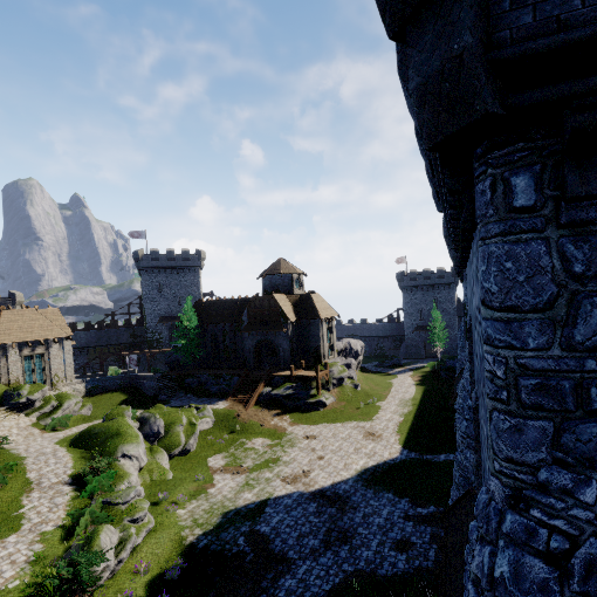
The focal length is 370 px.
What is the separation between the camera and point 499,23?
3.45 m

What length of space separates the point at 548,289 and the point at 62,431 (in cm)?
3698

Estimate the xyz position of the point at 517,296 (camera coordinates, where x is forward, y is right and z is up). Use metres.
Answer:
(3.83, 2.33, 0.01)

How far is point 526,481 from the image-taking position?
3789 mm

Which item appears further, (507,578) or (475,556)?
(475,556)

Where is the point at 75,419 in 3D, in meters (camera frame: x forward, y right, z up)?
(34.36, -19.78, -10.96)

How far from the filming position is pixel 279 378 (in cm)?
4228

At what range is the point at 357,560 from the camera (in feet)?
55.7

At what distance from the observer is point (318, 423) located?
119 ft

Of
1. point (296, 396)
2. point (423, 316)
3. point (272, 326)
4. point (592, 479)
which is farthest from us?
point (423, 316)

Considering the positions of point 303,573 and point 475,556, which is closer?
point 475,556

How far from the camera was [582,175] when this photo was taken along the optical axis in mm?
3456

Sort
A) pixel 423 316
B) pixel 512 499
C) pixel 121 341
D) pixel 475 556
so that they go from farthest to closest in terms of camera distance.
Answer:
1. pixel 423 316
2. pixel 121 341
3. pixel 475 556
4. pixel 512 499

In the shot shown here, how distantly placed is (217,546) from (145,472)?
9.56 metres

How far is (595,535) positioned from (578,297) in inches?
89.0

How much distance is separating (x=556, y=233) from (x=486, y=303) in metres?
1.00

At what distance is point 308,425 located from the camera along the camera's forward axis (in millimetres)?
35712

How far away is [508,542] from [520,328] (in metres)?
2.28

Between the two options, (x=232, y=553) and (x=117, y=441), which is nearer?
(x=232, y=553)

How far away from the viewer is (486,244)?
4136 millimetres

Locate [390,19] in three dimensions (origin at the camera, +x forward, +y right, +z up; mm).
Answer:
(4267, 1041, 3095)

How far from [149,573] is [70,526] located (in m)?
4.60

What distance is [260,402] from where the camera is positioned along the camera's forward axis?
3955 centimetres
